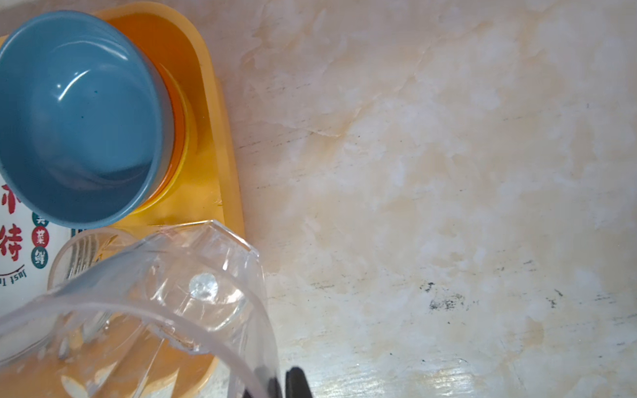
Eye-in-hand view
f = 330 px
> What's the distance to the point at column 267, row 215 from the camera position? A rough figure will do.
11 inches
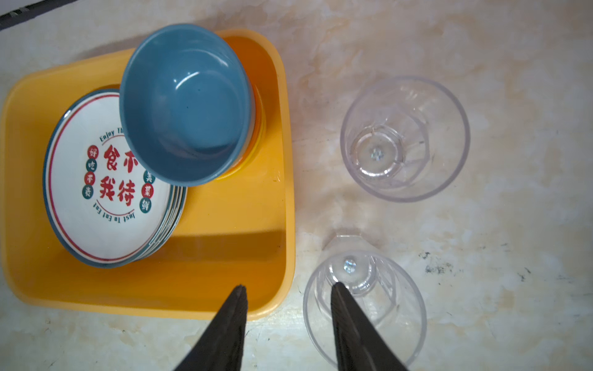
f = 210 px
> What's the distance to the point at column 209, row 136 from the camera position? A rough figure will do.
8 inches
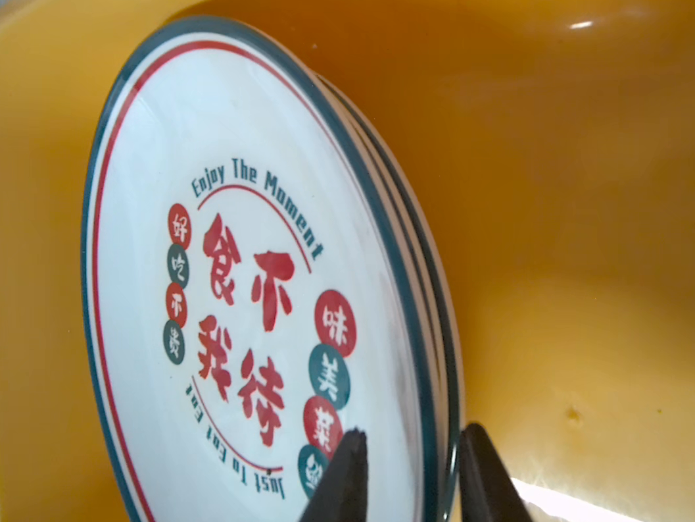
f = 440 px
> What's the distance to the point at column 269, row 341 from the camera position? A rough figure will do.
7 inches
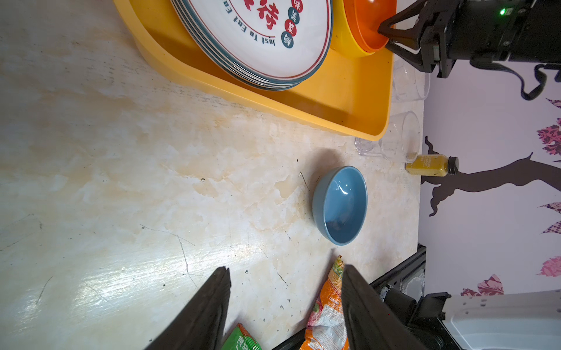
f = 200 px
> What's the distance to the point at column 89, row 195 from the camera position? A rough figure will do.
6 inches
